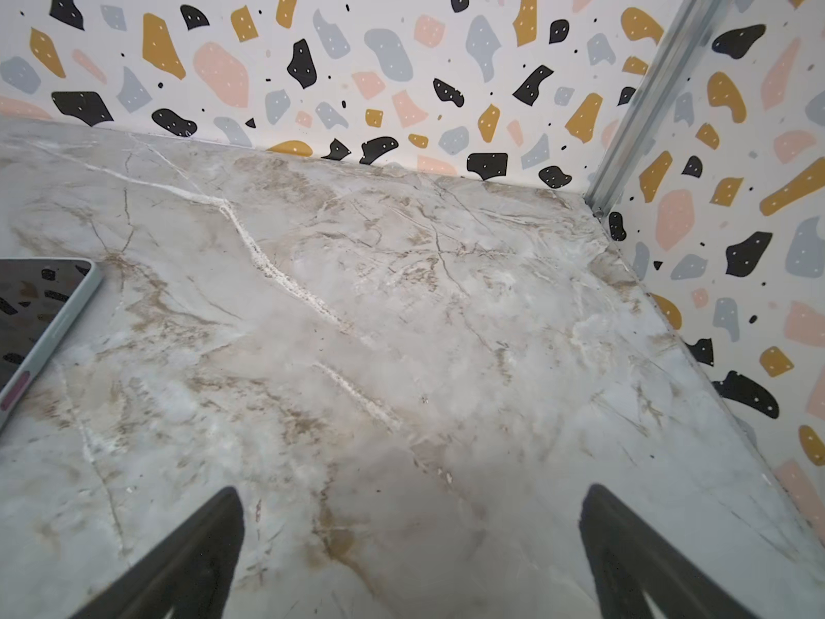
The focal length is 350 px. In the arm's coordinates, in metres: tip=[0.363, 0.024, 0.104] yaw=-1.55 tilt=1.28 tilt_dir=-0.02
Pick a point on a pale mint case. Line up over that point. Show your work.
Pale mint case: at (68, 315)
Going straight down, the gripper lands at: (383, 582)
Offset right in the image ≈ -0.207 m
Offset up in the image ≈ 0.122 m
Image right, in the arm's axes = (cos(yaw), sin(yaw)) = (cos(-1.55), sin(-1.55)) = (0.021, -1.000)
Image up, in the arm's axes = (-sin(yaw), cos(yaw)) = (1.000, 0.021)
Move = offset right × image right + offset up × image up = -0.207 × (0.021, -1.000) + 0.122 × (1.000, 0.021) = (0.118, 0.210) m
Target = tip + move = (0.363, 0.024) + (0.118, 0.210) = (0.481, 0.234) m
Distance to move = √(0.118² + 0.210²) = 0.241 m
Lined up to begin with (within 0.02 m)? 0.241 ≥ 0.02, so no
